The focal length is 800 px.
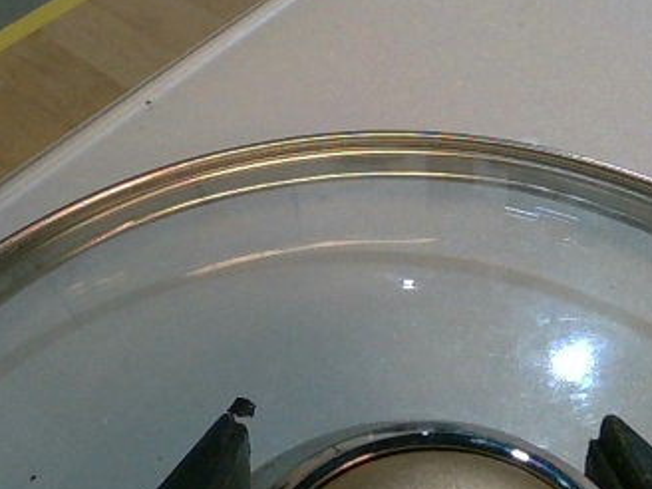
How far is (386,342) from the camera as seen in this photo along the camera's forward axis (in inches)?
7.17

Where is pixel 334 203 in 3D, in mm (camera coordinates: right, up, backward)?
(2, 10, -198)

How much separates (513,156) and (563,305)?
0.120ft

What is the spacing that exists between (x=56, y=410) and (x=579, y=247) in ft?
0.413

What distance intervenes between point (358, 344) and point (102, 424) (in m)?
0.060

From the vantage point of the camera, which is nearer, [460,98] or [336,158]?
[336,158]

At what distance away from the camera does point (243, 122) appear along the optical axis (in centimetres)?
22.8

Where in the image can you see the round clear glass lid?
(305,283)

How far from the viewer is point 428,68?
0.240 meters

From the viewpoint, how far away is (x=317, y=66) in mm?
242

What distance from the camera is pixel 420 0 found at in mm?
263

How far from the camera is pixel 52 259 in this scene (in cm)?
16.1

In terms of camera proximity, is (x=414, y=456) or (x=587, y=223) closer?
(x=414, y=456)

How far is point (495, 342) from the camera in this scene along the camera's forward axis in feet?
0.587

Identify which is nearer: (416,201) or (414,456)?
(414,456)

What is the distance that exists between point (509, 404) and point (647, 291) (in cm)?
4.3

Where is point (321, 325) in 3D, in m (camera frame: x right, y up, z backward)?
(-0.001, -0.019, -0.186)

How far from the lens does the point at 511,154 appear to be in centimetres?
17.8
